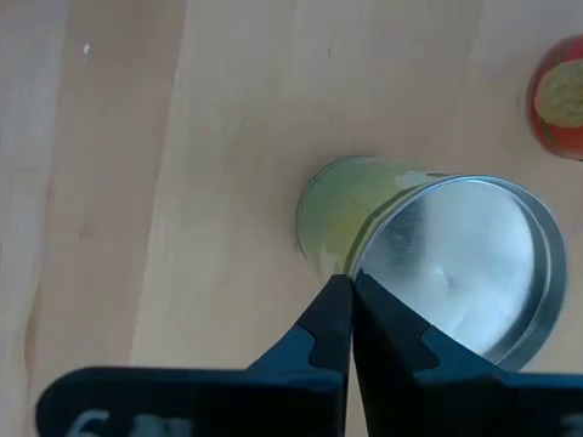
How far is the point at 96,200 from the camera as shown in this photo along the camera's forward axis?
0.20 metres

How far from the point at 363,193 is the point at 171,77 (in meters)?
0.11

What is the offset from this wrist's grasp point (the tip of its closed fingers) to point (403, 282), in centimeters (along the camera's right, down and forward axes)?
(2.3, 0.1, 2.3)

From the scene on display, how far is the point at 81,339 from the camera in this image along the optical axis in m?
0.21

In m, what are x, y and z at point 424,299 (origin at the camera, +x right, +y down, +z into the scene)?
(0.046, 0.028, 0.133)

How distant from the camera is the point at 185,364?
21.9 centimetres

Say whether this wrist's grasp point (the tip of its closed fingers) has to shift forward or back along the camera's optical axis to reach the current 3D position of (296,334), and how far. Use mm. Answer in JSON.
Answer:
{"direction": "back", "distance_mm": 40}

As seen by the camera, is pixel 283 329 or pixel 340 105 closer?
pixel 340 105

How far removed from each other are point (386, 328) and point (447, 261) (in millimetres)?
70

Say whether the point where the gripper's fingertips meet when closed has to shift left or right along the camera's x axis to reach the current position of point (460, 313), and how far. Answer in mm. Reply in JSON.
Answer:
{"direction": "right", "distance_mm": 44}

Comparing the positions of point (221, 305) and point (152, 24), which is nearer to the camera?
point (152, 24)

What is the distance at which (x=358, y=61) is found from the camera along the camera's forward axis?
0.635 feet

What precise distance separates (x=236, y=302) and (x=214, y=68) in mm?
120

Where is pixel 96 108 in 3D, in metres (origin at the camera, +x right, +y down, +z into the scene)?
(-0.090, -0.051, 0.186)

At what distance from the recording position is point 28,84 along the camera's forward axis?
18.0 cm

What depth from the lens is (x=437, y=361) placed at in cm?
5.9

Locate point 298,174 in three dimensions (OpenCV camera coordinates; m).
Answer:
(0.004, -0.023, 0.203)

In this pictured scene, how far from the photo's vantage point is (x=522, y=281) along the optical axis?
133 mm

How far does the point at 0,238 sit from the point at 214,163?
0.354 feet

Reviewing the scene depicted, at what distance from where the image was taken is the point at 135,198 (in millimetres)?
197

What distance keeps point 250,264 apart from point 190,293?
35 millimetres

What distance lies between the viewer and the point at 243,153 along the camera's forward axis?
0.20 metres

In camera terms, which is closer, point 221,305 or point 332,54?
point 332,54

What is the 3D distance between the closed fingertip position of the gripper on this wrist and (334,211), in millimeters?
47

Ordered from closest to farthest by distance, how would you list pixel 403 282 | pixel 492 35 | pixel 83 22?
pixel 403 282
pixel 83 22
pixel 492 35

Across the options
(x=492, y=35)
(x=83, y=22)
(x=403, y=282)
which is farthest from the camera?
(x=492, y=35)

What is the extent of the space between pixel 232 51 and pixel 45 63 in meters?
0.08
